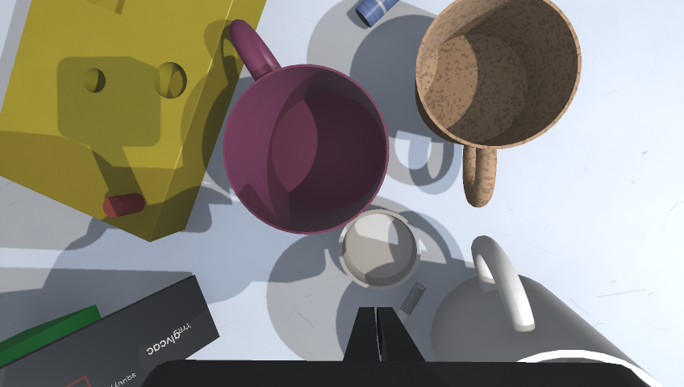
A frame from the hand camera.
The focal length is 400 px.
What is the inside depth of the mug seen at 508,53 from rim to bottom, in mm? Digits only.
56

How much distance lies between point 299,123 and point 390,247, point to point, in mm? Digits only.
97

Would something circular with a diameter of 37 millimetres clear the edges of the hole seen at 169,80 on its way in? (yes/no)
no

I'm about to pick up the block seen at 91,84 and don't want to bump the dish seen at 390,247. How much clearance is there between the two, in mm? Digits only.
100

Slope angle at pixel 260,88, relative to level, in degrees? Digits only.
90

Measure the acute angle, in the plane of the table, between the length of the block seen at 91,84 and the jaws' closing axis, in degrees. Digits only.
68

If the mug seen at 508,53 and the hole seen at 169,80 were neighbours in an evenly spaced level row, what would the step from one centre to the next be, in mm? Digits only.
170

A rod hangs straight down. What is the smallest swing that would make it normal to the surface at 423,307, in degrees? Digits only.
0

